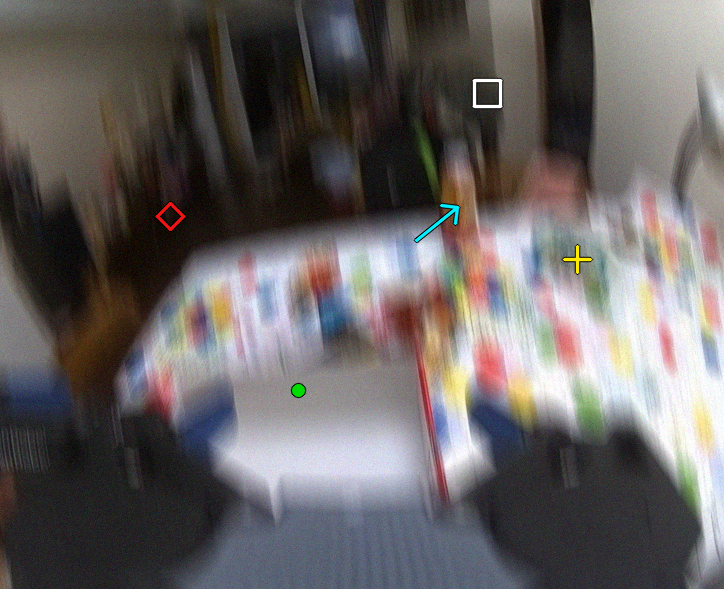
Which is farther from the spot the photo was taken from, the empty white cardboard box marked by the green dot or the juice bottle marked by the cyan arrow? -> The juice bottle
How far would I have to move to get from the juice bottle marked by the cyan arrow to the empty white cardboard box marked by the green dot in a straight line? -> 43.0 centimeters
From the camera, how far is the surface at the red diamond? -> 333.2 centimeters
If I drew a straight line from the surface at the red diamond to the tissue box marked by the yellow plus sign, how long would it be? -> 373.8 centimeters
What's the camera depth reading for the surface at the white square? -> 185.6 centimeters
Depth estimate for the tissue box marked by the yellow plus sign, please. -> 52.1 centimeters
